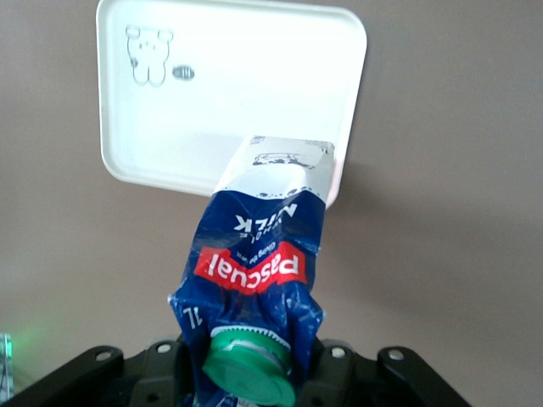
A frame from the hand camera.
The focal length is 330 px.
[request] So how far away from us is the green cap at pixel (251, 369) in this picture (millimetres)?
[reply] 104 millimetres
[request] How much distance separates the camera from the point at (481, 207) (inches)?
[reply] 15 inches
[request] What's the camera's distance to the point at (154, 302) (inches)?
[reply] 20 inches
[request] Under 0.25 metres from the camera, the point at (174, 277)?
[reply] No
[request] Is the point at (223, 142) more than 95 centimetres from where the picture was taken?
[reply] No
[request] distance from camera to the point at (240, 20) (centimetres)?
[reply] 36 centimetres
